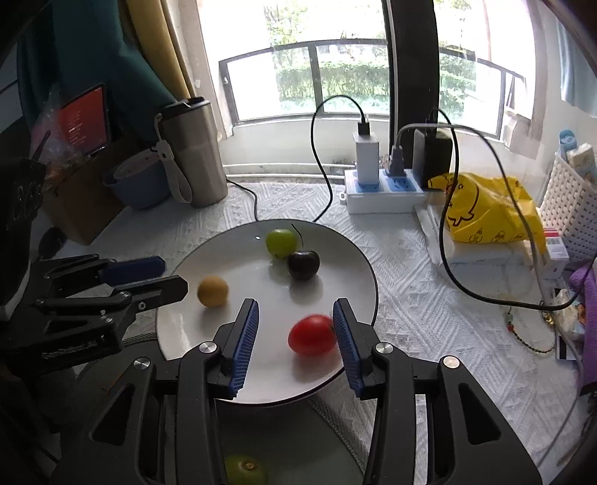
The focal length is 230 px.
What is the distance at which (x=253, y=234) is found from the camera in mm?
233

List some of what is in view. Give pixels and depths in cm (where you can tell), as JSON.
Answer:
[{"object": "white plate", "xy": [223, 261], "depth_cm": 22.1}, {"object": "dark cherry", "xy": [303, 264], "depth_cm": 18.7}, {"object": "green fruit", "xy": [244, 470]}, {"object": "brown kiwi", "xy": [212, 291], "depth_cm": 17.8}, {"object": "power strip", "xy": [384, 188], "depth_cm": 25.4}, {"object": "white basket", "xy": [571, 197]}]

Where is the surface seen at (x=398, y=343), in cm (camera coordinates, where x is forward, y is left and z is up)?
(14.8, -7.7, -7.4)

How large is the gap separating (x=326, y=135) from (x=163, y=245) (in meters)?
1.600

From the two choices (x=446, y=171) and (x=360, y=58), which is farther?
(x=360, y=58)

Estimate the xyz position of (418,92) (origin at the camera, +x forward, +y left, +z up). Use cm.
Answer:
(23.8, -17.4, 21.4)

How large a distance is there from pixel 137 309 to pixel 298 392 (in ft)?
0.344

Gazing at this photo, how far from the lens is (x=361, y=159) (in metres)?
0.248

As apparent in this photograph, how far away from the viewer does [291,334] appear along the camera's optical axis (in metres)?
0.138

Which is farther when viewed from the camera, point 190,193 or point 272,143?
point 272,143

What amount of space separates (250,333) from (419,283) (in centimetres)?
15.7

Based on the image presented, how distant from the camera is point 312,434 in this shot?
108 mm

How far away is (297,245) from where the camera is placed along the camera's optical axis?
0.217m

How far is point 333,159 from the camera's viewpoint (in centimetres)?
169.6

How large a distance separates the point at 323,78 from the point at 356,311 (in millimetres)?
1766

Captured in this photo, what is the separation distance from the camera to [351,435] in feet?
0.340

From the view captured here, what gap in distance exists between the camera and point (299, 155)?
69.41 inches

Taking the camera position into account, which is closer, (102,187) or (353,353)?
(353,353)
